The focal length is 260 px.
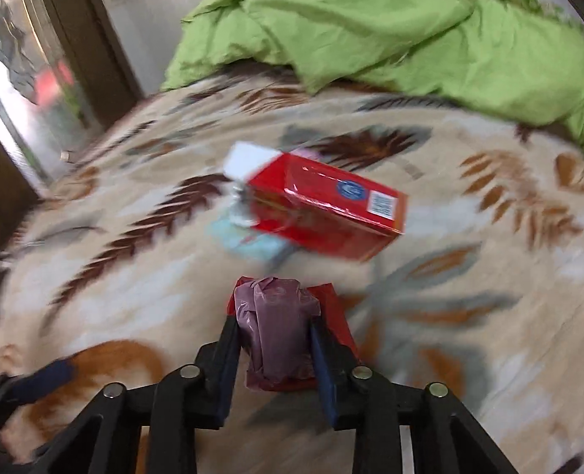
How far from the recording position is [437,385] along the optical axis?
0.217ft

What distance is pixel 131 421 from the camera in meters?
0.05

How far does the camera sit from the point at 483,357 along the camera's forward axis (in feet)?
0.34

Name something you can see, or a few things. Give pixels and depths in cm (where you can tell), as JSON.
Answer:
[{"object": "small red wrapper", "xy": [337, 313], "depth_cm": 13.0}, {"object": "red carton", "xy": [332, 212], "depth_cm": 10.6}, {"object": "crumpled purple plastic wad", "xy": [273, 318], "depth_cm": 10.8}, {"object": "glass-panelled door", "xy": [24, 69]}, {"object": "light blue tissue pack", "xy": [252, 246], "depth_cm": 16.9}]

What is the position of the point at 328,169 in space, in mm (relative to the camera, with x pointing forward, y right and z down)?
(113, 16, -30)

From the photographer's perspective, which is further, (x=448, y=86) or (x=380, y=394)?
(x=448, y=86)

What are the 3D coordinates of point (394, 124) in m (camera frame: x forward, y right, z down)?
(0.262, 0.119, -0.130)

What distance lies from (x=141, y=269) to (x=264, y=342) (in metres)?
0.13

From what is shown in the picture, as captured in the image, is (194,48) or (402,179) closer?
(402,179)

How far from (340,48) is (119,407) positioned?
43.1cm

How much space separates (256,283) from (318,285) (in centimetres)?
3.8

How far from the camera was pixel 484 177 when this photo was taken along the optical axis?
0.625 feet

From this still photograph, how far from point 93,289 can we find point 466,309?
277 millimetres

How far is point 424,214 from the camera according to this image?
0.572 ft

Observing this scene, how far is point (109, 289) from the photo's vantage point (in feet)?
0.56

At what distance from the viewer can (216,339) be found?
0.449 ft

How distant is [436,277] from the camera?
141 millimetres
